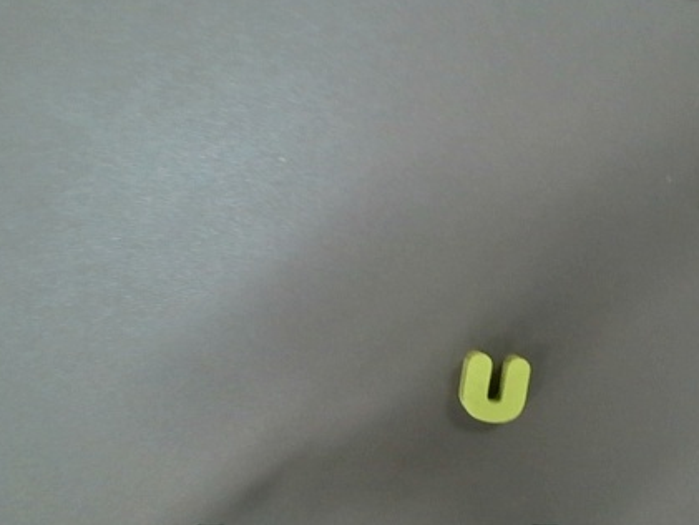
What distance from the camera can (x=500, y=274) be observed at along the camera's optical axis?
226 mm

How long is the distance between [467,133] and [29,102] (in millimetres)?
141

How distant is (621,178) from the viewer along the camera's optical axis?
227 millimetres

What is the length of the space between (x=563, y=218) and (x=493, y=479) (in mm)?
99

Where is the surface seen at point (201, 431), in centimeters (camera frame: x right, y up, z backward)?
(-5.0, -5.8, -22.3)

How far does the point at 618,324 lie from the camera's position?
229mm

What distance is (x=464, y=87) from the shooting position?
0.223 metres

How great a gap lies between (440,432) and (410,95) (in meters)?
0.119

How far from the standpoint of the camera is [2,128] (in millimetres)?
216

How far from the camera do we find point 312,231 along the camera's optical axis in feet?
0.729

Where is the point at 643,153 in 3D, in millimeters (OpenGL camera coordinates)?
(107, 40, -227)

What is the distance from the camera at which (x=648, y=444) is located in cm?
23.2

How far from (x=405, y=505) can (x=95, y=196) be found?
14.9cm

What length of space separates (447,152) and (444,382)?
81 mm

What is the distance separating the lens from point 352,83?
0.221 m

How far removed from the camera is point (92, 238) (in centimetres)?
21.9

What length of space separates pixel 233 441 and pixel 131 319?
53 millimetres

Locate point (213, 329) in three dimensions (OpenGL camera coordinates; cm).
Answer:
(-4.5, -2.3, -22.2)
